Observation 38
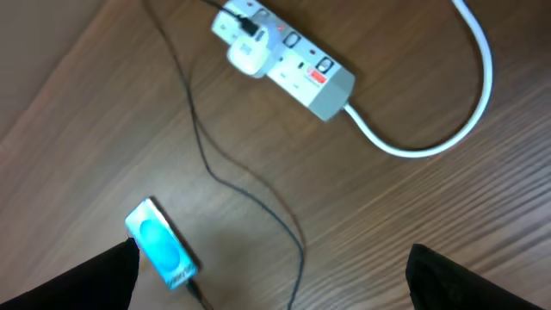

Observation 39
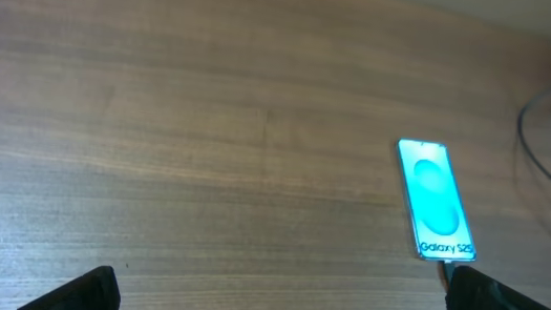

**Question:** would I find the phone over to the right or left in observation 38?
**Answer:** left

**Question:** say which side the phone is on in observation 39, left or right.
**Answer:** right

